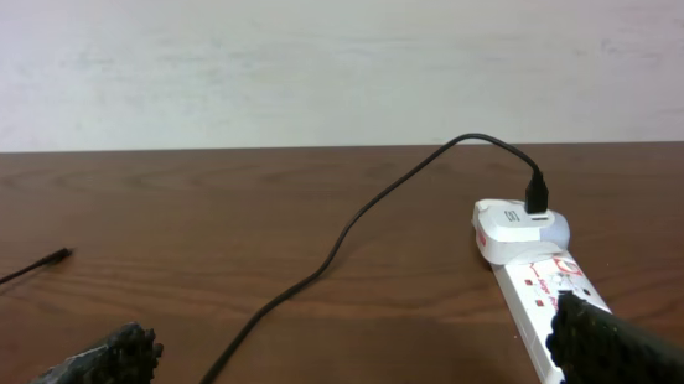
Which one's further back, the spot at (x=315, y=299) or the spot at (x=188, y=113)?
The spot at (x=188, y=113), it's more distant.

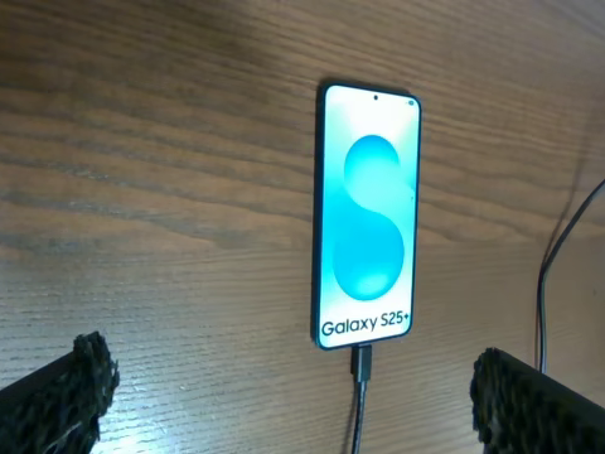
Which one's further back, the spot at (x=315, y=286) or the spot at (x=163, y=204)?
The spot at (x=315, y=286), it's more distant.

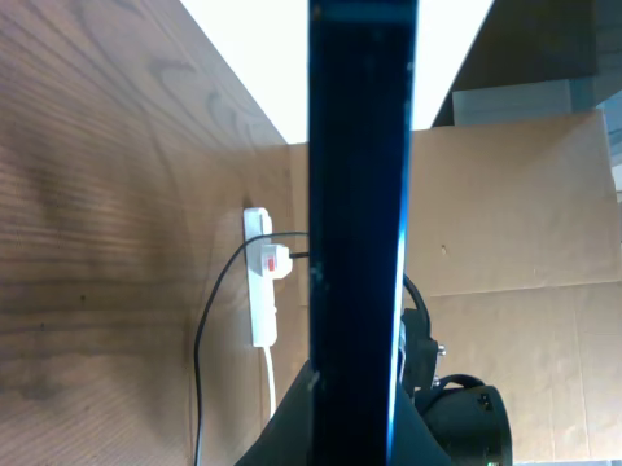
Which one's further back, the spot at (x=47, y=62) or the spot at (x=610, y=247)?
The spot at (x=610, y=247), it's more distant.

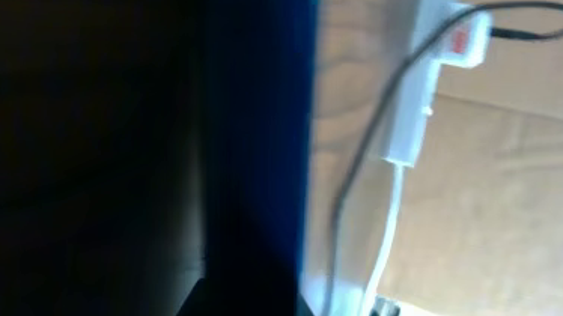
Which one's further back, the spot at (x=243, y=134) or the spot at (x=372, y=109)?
The spot at (x=372, y=109), it's more distant.

